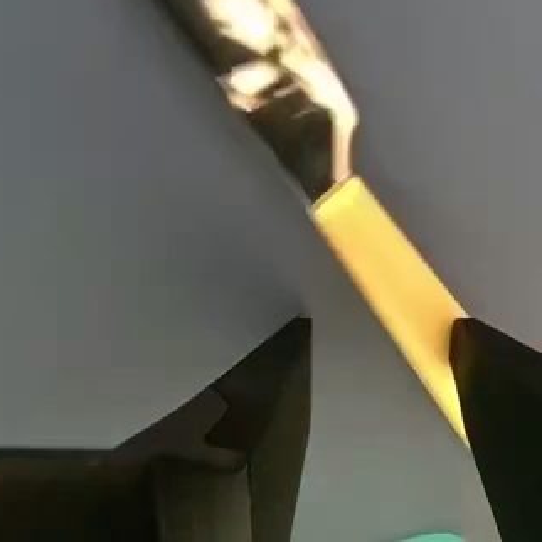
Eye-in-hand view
**Question:** Which horizontal direction in the frame leads the yellow handle at (376, 265) to the silver blade at (243, 37)?
**Answer:** Left

**Question:** Vertical direction only, in the image: which way is the silver blade at (243, 37) from the yellow handle at (376, 265), up or down?
**Answer:** Up

